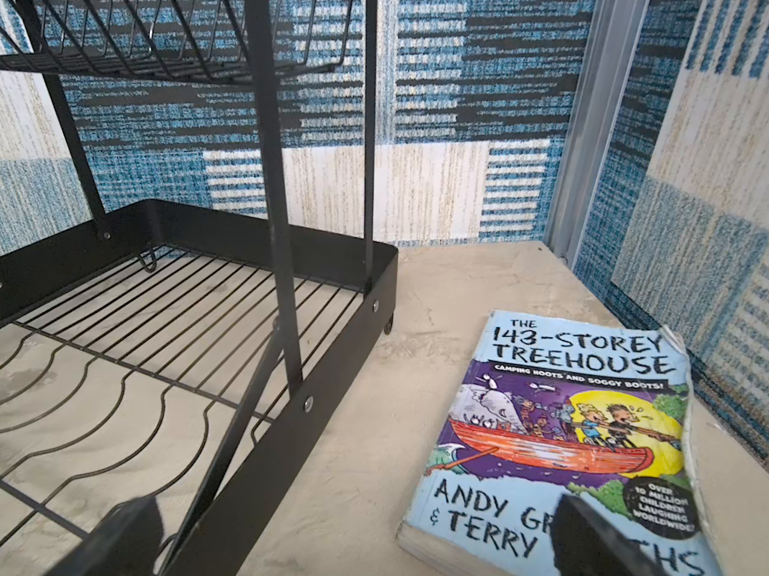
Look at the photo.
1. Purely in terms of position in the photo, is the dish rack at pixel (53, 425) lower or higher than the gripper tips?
higher
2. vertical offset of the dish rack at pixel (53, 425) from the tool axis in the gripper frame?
down 106 mm
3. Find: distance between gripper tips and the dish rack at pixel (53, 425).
269 mm
